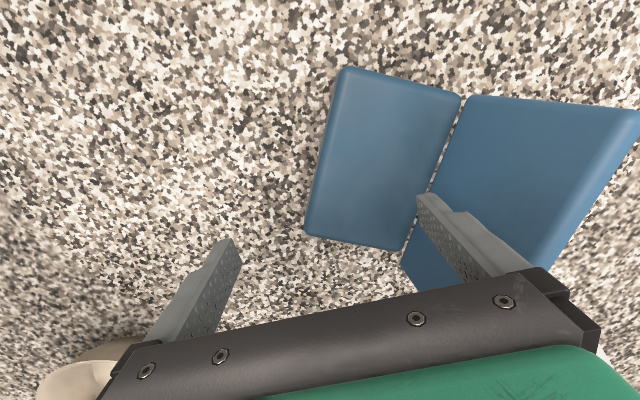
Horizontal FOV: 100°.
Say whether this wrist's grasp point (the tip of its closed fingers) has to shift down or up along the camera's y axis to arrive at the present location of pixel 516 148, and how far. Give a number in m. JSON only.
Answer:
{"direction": "up", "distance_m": 0.047}

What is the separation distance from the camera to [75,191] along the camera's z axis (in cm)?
27.4

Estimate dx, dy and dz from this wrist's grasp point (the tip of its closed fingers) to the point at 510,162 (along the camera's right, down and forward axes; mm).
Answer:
(103, -39, -13)

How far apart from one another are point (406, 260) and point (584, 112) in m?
0.15

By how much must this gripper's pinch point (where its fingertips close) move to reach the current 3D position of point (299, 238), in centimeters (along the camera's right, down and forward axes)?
(-2.6, 2.4, 13.6)

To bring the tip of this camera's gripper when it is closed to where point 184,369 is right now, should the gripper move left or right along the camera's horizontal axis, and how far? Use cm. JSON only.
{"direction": "left", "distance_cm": 3.8}

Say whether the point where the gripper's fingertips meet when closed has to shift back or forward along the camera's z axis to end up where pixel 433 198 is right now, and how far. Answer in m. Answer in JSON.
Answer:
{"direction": "back", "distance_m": 0.019}

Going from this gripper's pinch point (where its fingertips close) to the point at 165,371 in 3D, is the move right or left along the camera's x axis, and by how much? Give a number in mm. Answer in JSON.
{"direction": "left", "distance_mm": 43}

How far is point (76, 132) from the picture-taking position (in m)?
0.25

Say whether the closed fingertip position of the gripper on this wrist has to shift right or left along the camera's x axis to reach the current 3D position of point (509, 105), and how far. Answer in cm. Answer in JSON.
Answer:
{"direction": "right", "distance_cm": 10.6}

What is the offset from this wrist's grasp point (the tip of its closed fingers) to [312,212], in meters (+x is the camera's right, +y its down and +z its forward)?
(-0.010, -0.007, 0.081)

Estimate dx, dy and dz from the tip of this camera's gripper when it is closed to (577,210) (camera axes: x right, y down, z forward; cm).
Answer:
(11.1, -1.4, -4.4)

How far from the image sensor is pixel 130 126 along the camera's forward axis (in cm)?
25.1

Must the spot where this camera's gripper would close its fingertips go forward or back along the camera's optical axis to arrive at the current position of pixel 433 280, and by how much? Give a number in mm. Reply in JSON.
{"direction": "forward", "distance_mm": 33}

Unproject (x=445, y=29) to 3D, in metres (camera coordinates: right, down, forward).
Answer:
(0.104, -0.141, 0.225)

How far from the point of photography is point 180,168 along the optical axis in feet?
0.88

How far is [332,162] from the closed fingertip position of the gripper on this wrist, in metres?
0.08

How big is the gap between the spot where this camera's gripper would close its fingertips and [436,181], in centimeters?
10.2

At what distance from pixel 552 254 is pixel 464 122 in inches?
3.94

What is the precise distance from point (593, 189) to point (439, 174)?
9.5 cm
